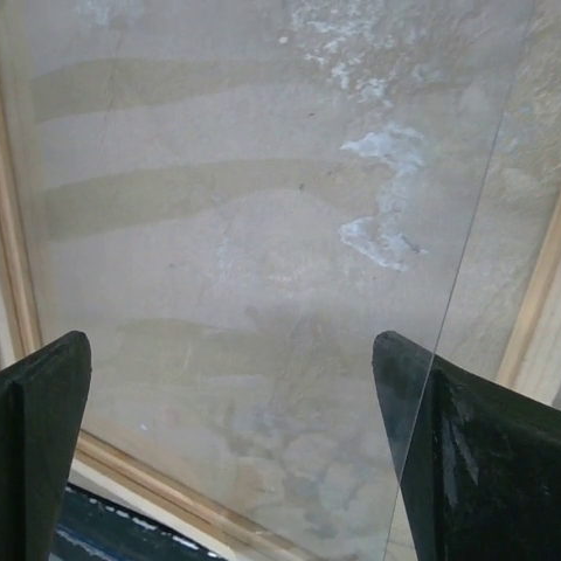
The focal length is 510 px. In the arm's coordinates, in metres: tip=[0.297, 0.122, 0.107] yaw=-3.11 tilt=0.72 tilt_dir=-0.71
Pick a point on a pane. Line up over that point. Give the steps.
Pane: at (200, 200)
Where the gripper would land: (351, 246)
Offset right in the picture ≈ -0.080 m
Offset up in the picture ≈ 0.010 m
Picture right, in the arm's axes = (cos(yaw), sin(yaw)) = (cos(-3.11), sin(-3.11)) = (-1.000, -0.032)
Picture up, in the arm's axes = (-sin(yaw), cos(yaw)) = (0.032, -1.000)
Move = offset right × picture right + offset up × picture up = -0.080 × (-1.000, -0.032) + 0.010 × (0.032, -1.000) = (0.080, -0.007) m
Target = tip + move = (0.297, 0.122) + (0.080, -0.007) = (0.377, 0.115) m
Length of the move = √(0.080² + (-0.007)²) = 0.080 m
Lined up already (within 0.02 m)? 0.080 ≥ 0.02, so no
